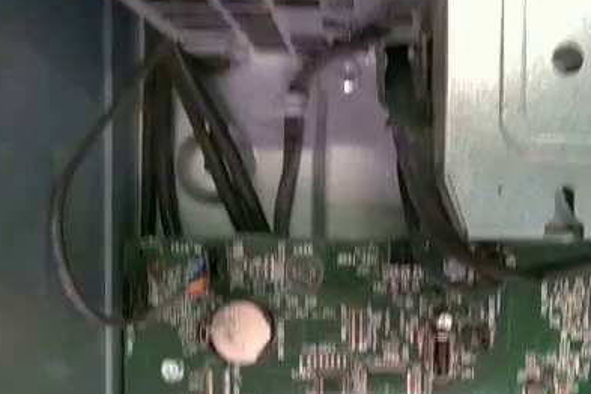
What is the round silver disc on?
The circuit board
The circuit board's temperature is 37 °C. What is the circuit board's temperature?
37 °C
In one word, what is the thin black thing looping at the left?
Cable
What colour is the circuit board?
The circuit board is green.
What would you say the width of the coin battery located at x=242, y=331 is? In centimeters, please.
2.0 centimetres
